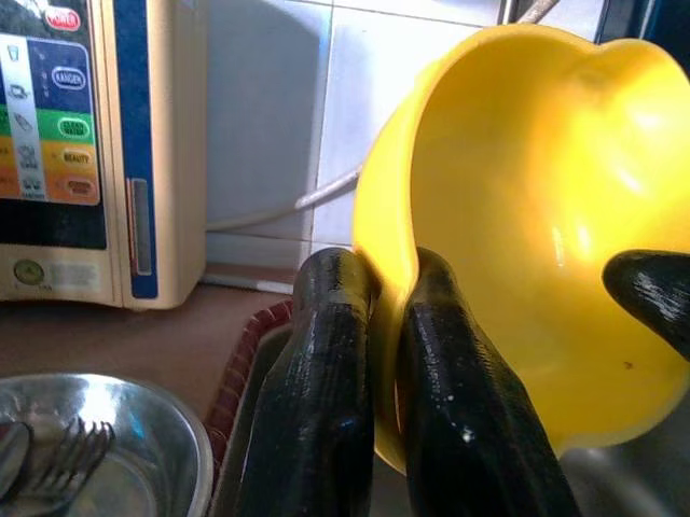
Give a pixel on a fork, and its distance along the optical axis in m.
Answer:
[59, 457], 0.203 m

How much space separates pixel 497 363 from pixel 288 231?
1.412 feet

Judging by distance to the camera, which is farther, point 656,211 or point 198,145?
point 198,145

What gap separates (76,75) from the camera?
271mm

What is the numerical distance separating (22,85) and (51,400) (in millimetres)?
195

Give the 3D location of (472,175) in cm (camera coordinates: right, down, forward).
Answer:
(4.7, -3.2, 16.5)

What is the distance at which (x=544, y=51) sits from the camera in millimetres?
133

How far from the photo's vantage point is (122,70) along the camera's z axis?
273mm

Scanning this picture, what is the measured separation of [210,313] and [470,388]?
34.4 cm

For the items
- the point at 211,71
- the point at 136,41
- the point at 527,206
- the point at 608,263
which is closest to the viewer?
the point at 608,263

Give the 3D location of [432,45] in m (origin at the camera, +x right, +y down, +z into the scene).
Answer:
(0.086, -0.217, 0.439)

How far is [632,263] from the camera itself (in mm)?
137

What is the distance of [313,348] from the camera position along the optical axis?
66 mm

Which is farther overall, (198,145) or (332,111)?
(332,111)

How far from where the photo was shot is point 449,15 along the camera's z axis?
433mm

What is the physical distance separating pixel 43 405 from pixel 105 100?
0.611ft

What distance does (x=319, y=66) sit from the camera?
438 mm

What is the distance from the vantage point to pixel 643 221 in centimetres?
15.9
